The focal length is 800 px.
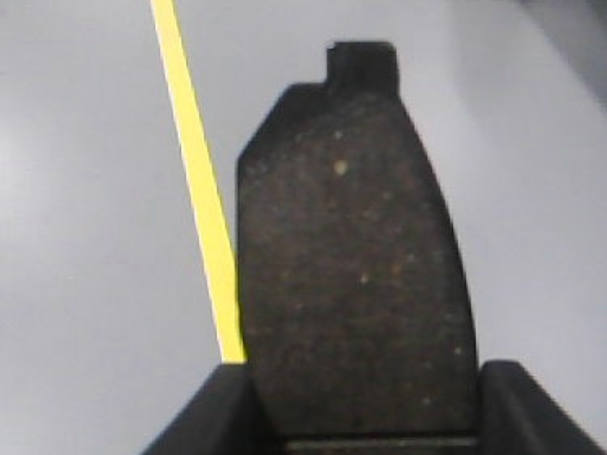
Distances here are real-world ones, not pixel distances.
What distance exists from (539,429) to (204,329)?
4.319ft

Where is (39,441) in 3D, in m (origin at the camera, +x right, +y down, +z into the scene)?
(-0.392, 0.319, 1.238)

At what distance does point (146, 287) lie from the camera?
1.462 meters

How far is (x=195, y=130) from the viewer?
5.878 feet

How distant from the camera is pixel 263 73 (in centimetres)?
196.8

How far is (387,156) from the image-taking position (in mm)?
134

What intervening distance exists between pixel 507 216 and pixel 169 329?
0.730 meters

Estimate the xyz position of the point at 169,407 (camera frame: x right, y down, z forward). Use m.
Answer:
(-0.210, 0.283, 1.282)

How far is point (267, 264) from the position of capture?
131 millimetres

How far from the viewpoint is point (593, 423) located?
128.3 cm

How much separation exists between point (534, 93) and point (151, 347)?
1.171 metres

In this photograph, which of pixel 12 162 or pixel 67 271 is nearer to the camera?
pixel 67 271

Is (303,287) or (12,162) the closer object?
(303,287)

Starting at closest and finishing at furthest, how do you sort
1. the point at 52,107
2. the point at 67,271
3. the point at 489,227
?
the point at 67,271 → the point at 489,227 → the point at 52,107

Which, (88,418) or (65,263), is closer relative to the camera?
(88,418)

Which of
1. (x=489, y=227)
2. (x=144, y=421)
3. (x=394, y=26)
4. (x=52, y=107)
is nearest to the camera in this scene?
(x=144, y=421)

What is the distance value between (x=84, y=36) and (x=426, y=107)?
87.4cm

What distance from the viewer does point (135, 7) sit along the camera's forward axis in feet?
7.104

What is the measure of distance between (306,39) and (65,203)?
81.1cm

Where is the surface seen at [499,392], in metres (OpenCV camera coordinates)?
(0.030, 0.025, 0.120)

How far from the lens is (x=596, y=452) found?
4.04 inches

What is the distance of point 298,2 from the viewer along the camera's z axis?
2.236 meters

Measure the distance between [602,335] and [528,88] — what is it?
2.602 ft
